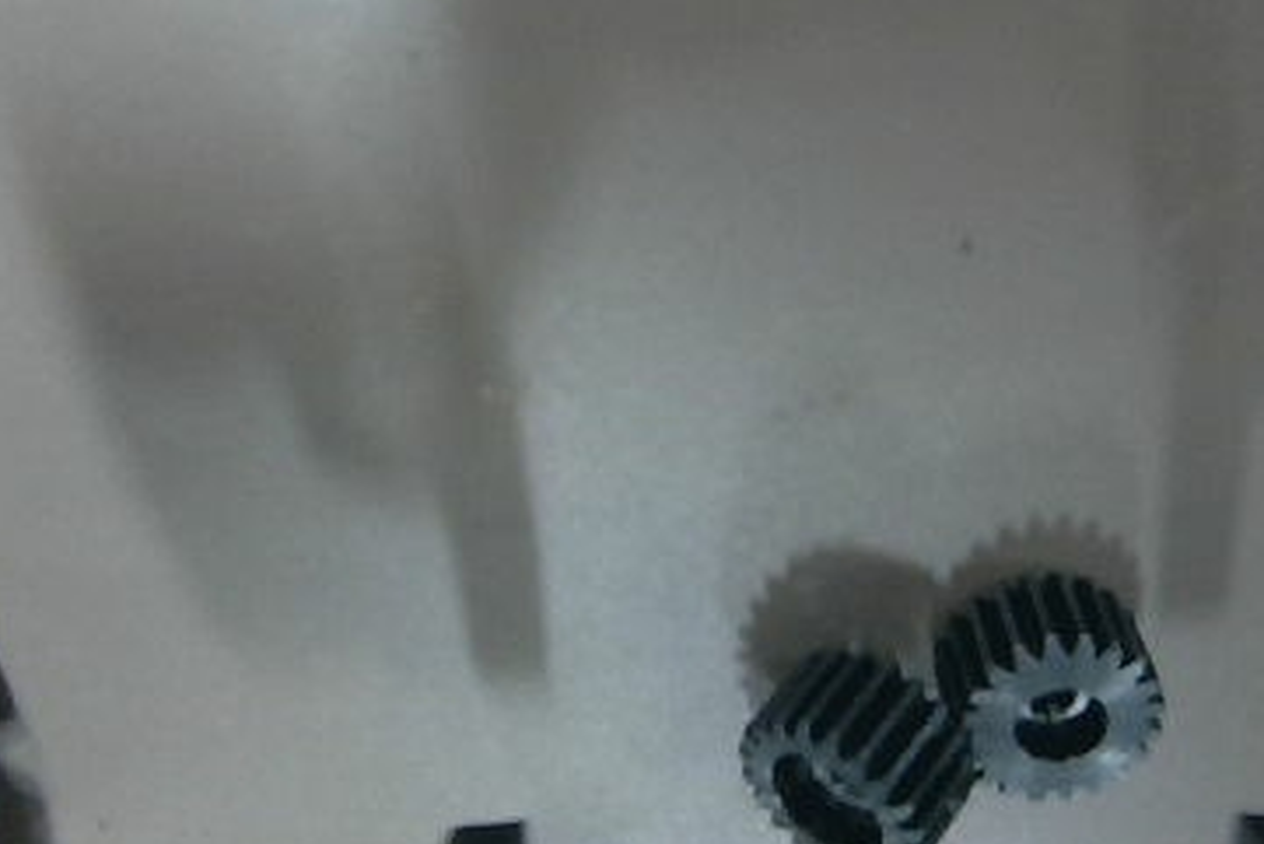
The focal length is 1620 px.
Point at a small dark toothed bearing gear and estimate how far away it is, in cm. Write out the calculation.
Location: (856, 758)
Opposite edges: (774, 698), (942, 830)
Apparent size = sqrt((942 - 774)**2 + (830 - 698)**2) = 214 px
True size ~ 2.1 cm
Distance = focal length * true size / apparent size = 1620 * 2.1 / 214 = 15.9 cm
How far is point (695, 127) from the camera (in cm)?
14.1
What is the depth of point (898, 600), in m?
0.166
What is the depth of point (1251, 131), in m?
0.145
